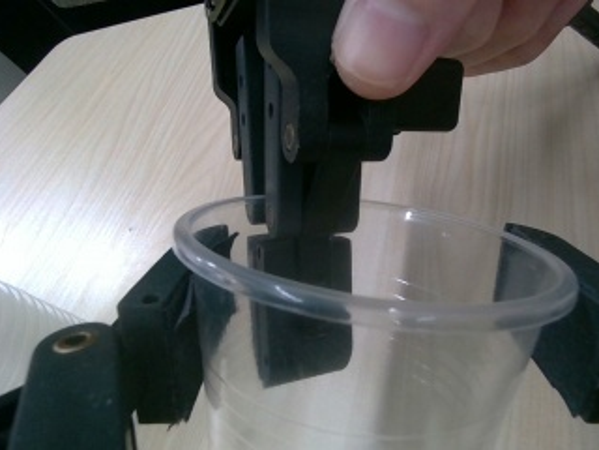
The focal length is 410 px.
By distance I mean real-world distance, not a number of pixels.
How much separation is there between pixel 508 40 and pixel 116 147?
31.5 centimetres

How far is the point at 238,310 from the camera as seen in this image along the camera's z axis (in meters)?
0.063

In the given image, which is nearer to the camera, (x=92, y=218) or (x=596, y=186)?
(x=596, y=186)

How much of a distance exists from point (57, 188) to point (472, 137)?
317mm

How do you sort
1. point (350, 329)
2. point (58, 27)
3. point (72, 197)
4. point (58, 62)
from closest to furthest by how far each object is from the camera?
point (350, 329), point (72, 197), point (58, 62), point (58, 27)

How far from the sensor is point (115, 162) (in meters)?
0.331

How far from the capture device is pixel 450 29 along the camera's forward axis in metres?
0.067

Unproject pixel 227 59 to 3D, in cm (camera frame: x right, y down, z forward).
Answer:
(-2.1, -4.8, 11.9)

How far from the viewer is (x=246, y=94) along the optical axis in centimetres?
11.1

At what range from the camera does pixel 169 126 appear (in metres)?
0.333

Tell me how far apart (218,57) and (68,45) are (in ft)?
1.732

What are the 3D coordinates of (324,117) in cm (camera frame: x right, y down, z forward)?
(0.5, -2.0, 7.6)

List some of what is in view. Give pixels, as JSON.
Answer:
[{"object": "single clear plastic cup", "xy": [377, 375]}]

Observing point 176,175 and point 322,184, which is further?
point 176,175

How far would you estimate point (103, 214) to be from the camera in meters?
0.297

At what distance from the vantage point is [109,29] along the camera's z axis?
0.514m

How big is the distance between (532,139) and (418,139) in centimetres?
5.9

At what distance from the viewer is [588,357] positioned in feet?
0.220
